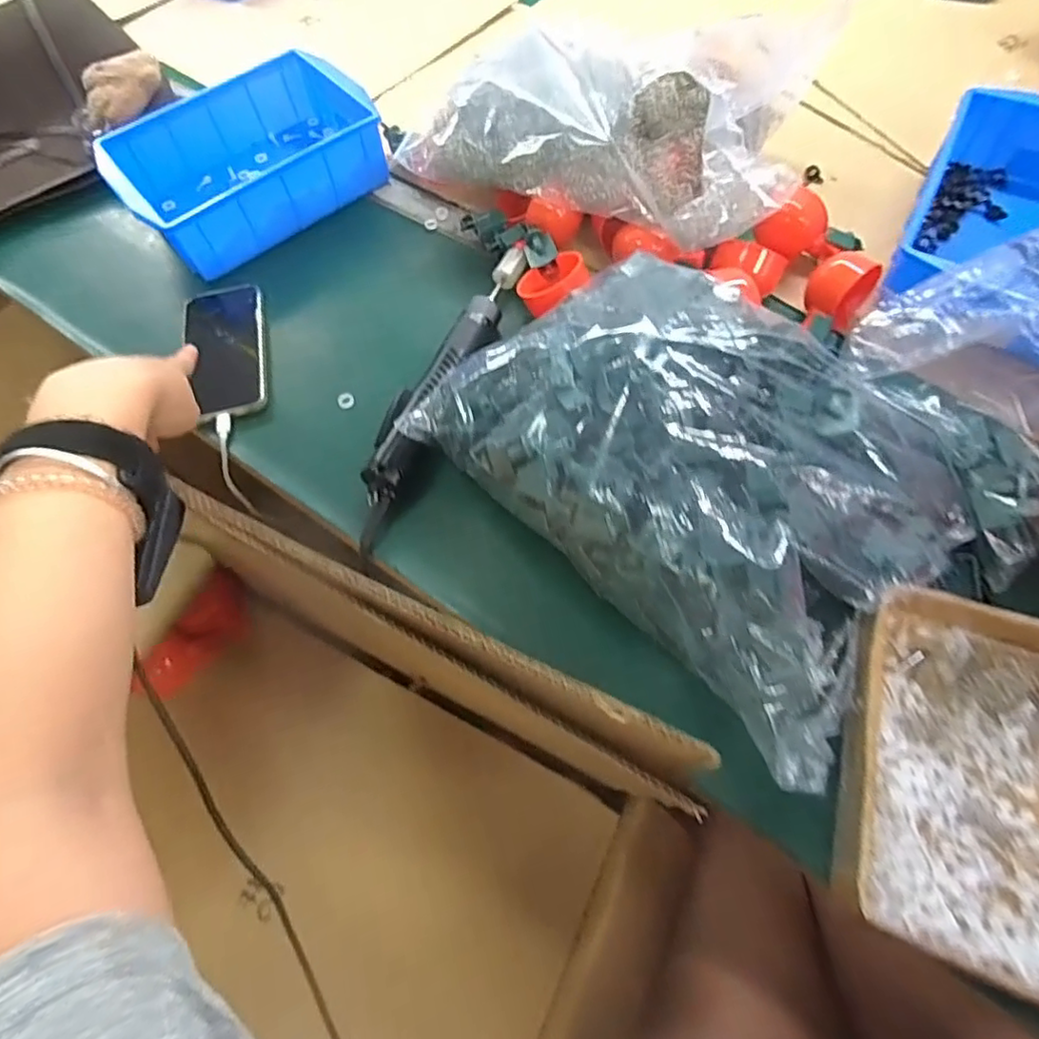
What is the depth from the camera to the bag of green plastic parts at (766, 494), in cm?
44.6
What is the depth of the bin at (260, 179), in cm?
65.4
